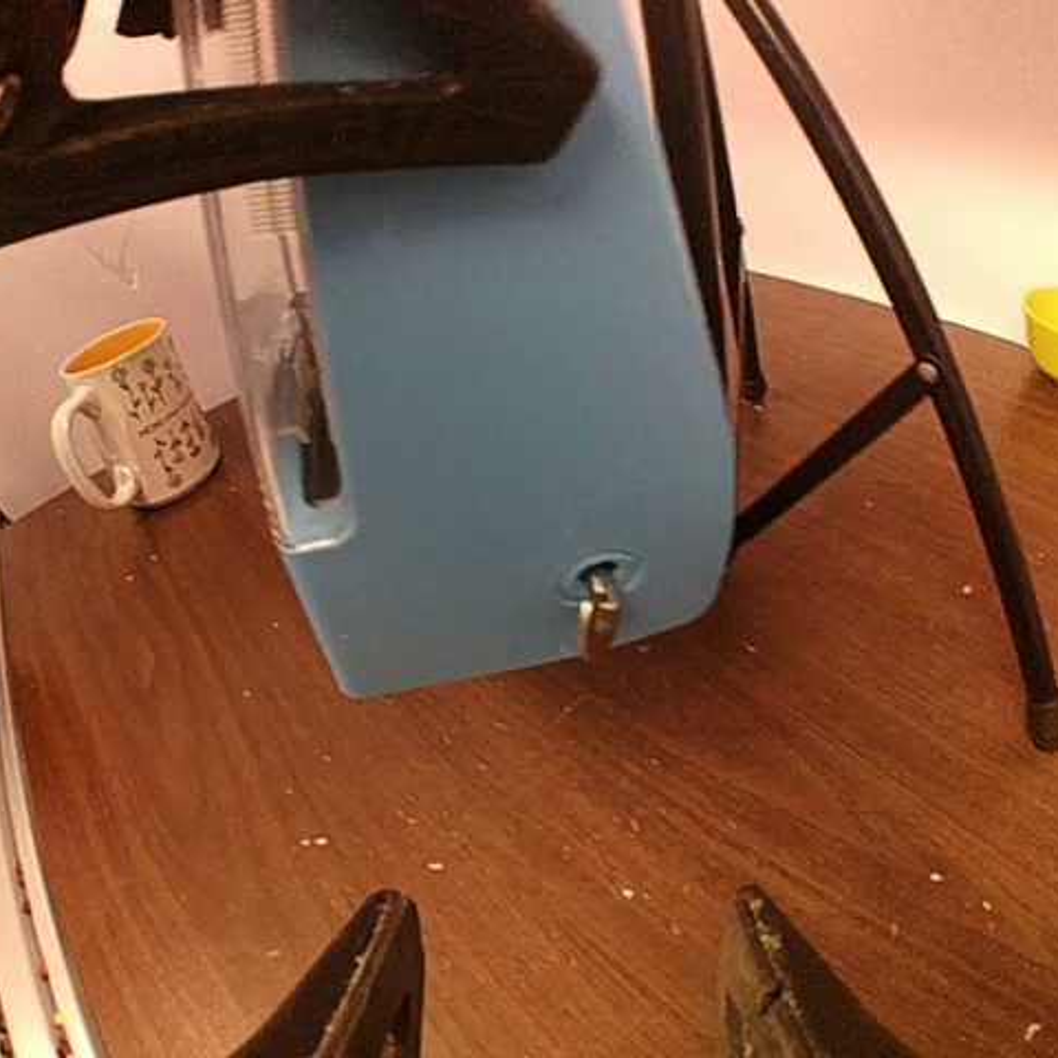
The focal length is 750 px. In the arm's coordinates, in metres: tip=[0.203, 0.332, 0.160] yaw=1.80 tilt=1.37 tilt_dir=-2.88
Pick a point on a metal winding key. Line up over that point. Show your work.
Metal winding key: at (598, 622)
Where the gripper would land: below the picture
Offset right in the picture ≈ 0.006 m
Offset up in the picture ≈ 0.079 m
Picture right, in the arm's axes = (cos(yaw), sin(yaw)) = (cos(1.80), sin(1.80)) = (-0.227, 0.974)
Picture up, in the arm's axes = (-sin(yaw), cos(yaw)) = (-0.974, -0.227)
Move = offset right × picture right + offset up × picture up = 0.006 × (-0.227, 0.974) + 0.079 × (-0.974, -0.227) = (-0.078, -0.012) m
Goal = tip + move = (0.203, 0.332) + (-0.078, -0.012) = (0.125, 0.320) m
Length of the move = √((-0.078)² + (-0.012)²) = 0.079 m
Lined up to begin with (within 0.02 m)? 0.079 ≥ 0.02, so no
